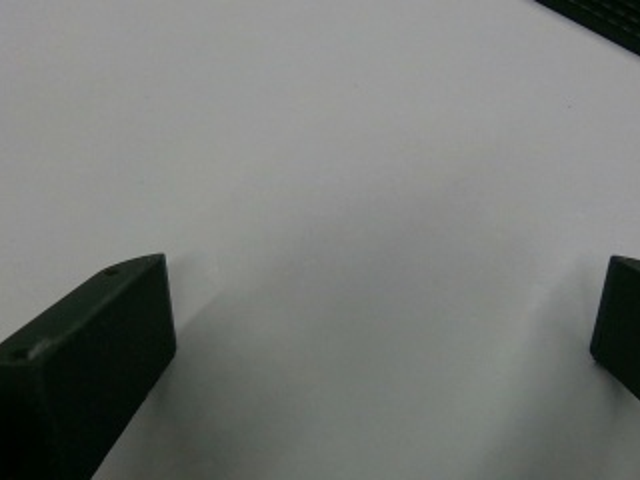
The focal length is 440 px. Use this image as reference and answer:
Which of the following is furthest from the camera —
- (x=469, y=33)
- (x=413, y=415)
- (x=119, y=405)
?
(x=469, y=33)

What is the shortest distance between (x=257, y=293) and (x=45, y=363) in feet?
0.184

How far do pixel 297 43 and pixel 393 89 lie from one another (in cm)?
3.6

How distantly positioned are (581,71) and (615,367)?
0.097 metres

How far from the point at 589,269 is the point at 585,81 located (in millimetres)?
63

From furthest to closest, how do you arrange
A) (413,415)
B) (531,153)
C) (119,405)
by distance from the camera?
(531,153) > (413,415) > (119,405)

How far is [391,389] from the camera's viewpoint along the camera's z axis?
97mm

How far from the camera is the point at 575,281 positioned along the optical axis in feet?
0.338

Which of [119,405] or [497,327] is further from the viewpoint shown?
[497,327]

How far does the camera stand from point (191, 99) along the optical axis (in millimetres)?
134

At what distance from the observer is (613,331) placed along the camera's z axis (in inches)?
3.12

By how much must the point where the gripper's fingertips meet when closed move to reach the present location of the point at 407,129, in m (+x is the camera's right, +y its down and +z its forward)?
(0.009, -0.040, 0.012)

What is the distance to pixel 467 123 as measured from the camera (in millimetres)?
124

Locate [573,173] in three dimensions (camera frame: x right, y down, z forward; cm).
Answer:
(7.0, -1.8, 11.5)

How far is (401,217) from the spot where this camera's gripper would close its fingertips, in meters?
0.015

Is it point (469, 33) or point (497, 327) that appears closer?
point (497, 327)

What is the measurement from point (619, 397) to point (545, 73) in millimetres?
96

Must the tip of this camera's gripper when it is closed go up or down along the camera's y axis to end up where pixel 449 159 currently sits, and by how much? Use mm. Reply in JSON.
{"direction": "up", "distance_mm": 30}

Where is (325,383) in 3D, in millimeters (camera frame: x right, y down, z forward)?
(1, 32, 98)

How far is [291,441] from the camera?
0.309ft

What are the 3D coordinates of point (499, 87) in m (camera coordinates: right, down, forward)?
(0.055, -0.047, 0.129)

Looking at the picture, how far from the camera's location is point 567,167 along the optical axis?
0.381 feet

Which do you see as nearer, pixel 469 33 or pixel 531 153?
pixel 531 153

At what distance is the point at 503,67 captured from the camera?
0.133 m

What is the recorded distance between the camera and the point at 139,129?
0.130 m

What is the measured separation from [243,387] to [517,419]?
0.201ft

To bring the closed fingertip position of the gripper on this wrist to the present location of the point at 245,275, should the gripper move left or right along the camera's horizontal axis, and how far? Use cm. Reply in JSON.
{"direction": "left", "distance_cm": 3.4}
